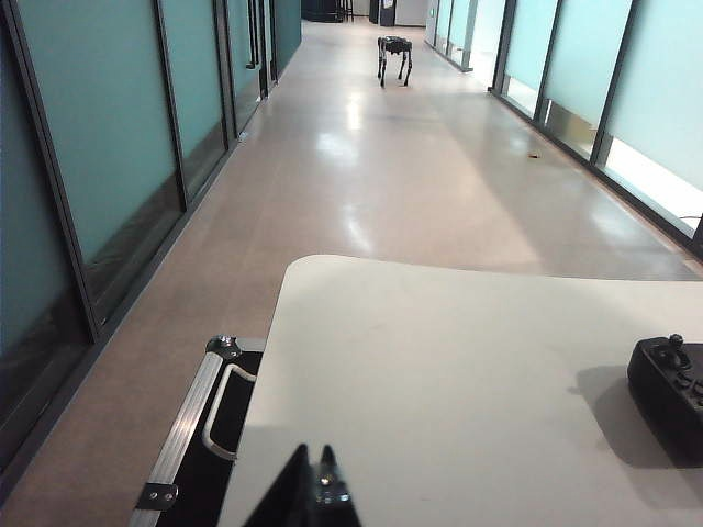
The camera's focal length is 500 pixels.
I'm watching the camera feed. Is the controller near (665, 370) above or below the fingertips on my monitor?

In the 2D image, the controller near (665, 370) is above the fingertips.

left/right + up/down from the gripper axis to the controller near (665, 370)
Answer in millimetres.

Go 247 mm right and 185 mm down.

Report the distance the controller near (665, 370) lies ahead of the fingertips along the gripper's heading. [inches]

9.6 in more.

